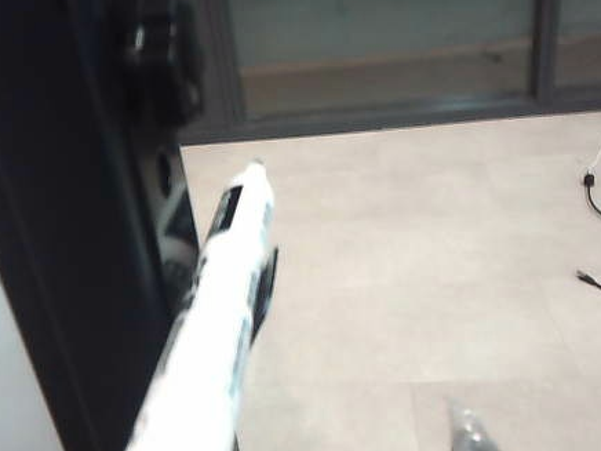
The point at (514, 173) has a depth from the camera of 77.3 inches.
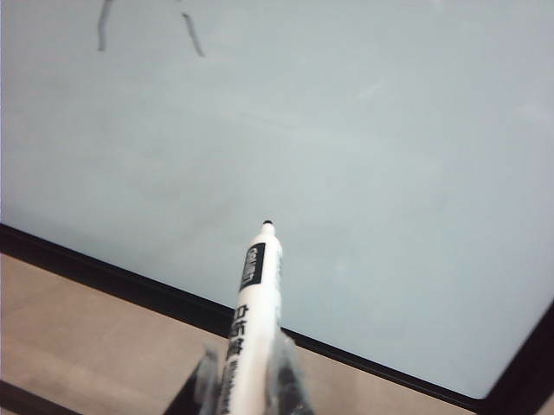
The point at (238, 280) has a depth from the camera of 15.5 inches.
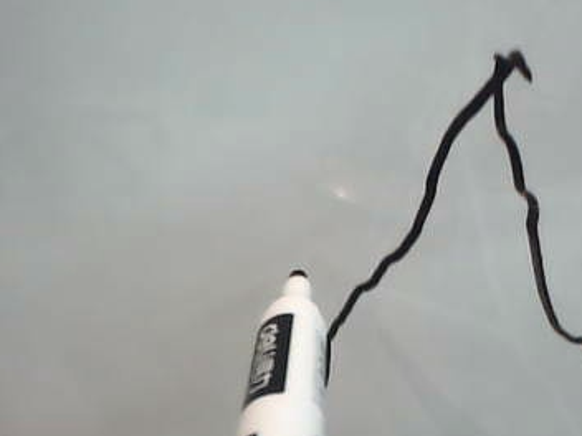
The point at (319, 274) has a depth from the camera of 8.3 inches.
